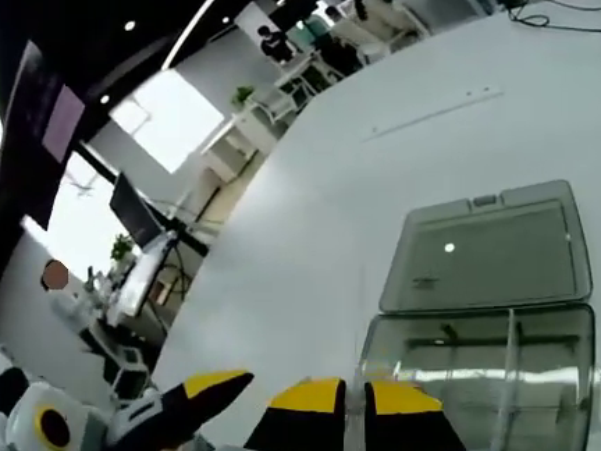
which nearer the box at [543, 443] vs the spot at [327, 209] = the box at [543, 443]
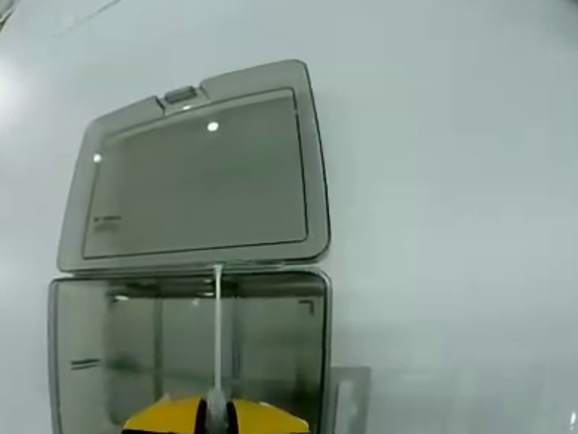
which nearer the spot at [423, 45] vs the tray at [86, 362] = the tray at [86, 362]
